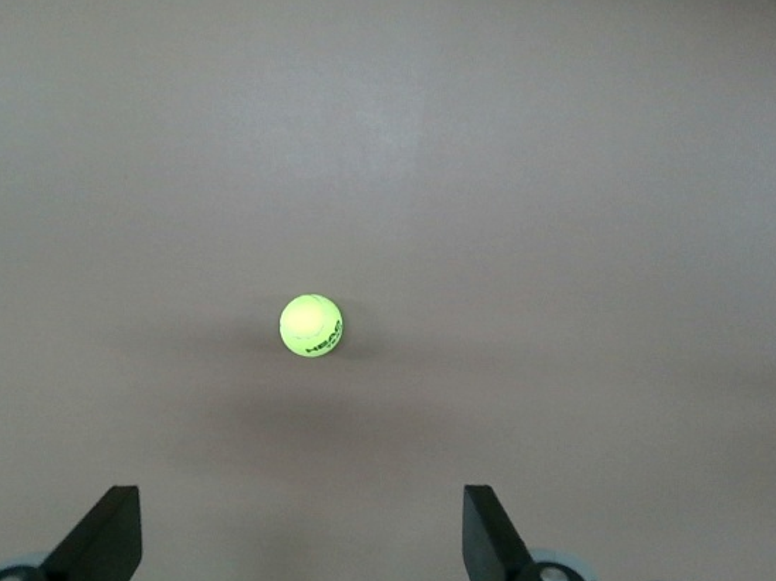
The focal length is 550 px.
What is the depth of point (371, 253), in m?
0.601
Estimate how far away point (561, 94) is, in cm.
56.9
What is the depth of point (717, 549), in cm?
63.0
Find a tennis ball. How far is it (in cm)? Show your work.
Pixel: (313, 325)
Opposite edges: (279, 325), (342, 325)
Size in the image = 342 - 279 = 63 px
Actual size ≈ 6.6 cm
Distance = focal length × actual size / size in the image = 550 × 6.6 / 63 = 57.6 cm
